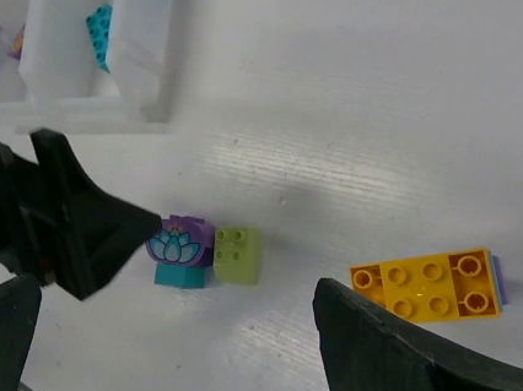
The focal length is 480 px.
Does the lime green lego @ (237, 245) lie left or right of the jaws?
Right, no doubt.
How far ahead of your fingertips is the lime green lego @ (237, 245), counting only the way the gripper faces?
Approximately 6.3 inches.
